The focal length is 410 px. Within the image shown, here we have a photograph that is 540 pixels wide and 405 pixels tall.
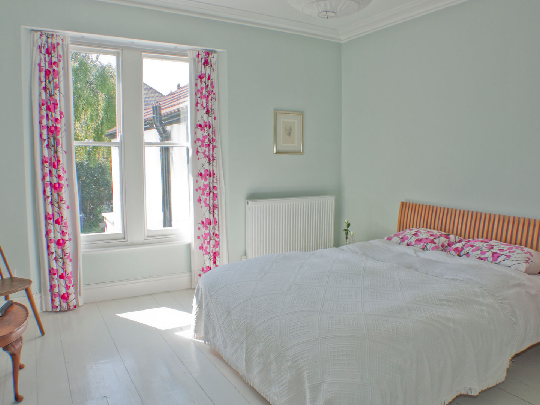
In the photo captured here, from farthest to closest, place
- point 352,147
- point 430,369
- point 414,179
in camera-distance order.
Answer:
point 352,147 → point 414,179 → point 430,369

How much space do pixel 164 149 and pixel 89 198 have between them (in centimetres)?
84

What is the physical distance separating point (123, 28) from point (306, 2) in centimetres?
192

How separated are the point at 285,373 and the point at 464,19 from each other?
10.4 feet

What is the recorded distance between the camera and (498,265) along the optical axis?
2778 millimetres

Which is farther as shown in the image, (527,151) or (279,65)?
(279,65)

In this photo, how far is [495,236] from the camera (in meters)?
3.21

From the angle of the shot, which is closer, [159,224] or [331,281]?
[331,281]

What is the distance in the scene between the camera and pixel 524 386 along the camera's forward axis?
7.85 feet

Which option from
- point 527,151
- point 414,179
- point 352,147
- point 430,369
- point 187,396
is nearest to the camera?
point 430,369

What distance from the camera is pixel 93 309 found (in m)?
3.60

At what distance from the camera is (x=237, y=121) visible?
4.16 meters

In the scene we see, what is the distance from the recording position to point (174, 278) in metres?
4.10

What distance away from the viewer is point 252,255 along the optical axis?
14.1 feet

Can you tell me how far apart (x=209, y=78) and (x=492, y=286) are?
3060mm

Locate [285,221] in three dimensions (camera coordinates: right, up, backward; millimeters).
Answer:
(173, -200, -4393)

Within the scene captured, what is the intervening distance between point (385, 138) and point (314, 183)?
95 centimetres

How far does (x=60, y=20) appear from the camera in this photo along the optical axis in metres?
3.36

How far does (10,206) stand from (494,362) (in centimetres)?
357

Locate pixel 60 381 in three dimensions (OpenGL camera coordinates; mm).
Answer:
(-1261, -1074, -2456)

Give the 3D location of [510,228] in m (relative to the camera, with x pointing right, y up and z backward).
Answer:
(1.85, -0.20, -3.12)

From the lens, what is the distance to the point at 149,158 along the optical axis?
13.2ft
